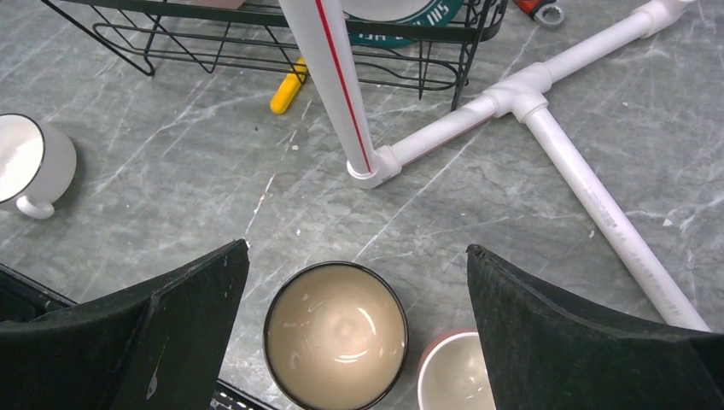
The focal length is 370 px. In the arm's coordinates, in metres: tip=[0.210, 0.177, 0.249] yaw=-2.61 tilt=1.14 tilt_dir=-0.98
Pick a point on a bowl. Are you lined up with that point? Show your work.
Bowl: at (335, 324)
Spot straight below the gripper: (394, 284)
Gap right in the picture ≈ -0.057 m
Gap up in the picture ≈ -0.038 m
Picture right, in the arm's axes = (cos(yaw), sin(yaw)) = (cos(-2.61), sin(-2.61)) = (-0.862, -0.507)
Picture up, in the arm's axes = (-sin(yaw), cos(yaw)) = (0.507, -0.862)
Move = gap right × picture right + gap up × picture up = -0.057 × (-0.862, -0.507) + (-0.038) × (0.507, -0.862) = (0.030, 0.062) m
New position = tip + move = (0.210, 0.177) + (0.030, 0.062) = (0.240, 0.239) m
Length of the move = √(0.030² + 0.062²) = 0.069 m
Lined up (within 0.02 m)? 0.069 ≥ 0.02, so no
